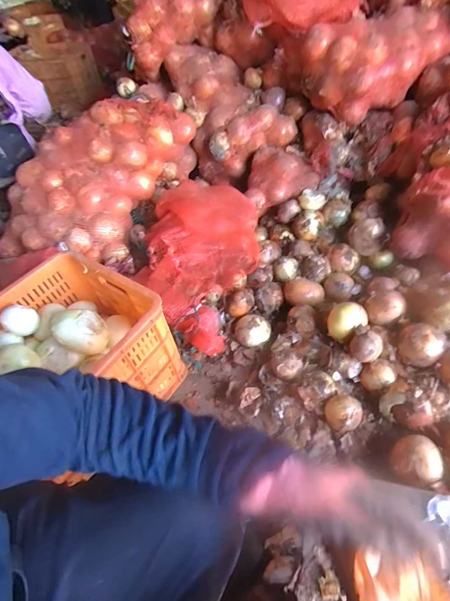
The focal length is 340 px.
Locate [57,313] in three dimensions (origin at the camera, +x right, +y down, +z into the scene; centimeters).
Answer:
(-38.9, 3.0, 81.1)

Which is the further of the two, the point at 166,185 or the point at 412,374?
the point at 166,185

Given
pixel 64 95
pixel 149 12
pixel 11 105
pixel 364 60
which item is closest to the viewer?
pixel 364 60

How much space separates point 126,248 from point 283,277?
54.9cm

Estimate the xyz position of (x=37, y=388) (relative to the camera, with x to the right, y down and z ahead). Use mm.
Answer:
(-174, 83, 326)

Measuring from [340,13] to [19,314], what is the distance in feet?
4.331

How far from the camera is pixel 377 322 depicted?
824mm

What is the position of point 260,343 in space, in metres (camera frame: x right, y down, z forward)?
(0.104, 0.119, 0.944)

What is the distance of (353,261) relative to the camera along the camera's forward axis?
1.047m

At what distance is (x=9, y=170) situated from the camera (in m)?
1.230

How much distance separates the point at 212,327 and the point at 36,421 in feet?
1.942

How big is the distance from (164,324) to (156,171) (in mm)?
714

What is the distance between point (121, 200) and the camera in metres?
1.171

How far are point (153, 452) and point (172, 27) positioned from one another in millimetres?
1492

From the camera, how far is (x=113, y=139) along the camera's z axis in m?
1.180

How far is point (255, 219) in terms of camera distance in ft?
3.939

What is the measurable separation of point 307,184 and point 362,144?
232 mm

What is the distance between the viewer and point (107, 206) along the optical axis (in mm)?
1153

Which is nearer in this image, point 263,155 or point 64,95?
point 263,155

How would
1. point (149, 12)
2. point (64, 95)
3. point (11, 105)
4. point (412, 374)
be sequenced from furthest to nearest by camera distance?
point (64, 95) > point (149, 12) > point (11, 105) > point (412, 374)

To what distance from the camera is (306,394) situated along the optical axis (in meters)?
0.790

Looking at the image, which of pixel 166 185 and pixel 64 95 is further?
pixel 64 95

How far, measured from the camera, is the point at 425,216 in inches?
35.84
